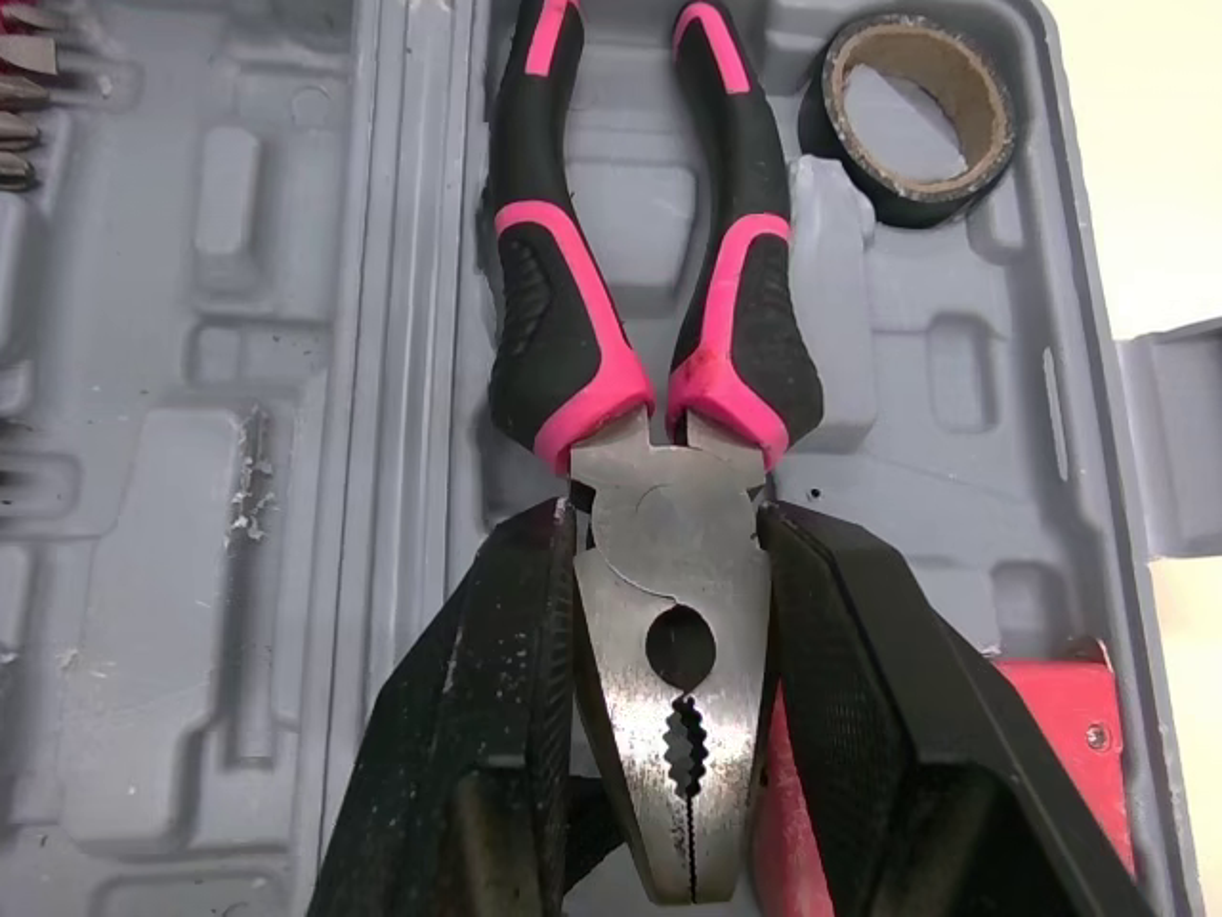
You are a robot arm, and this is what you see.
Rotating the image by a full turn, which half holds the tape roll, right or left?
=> Right.
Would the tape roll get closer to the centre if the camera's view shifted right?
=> Yes.
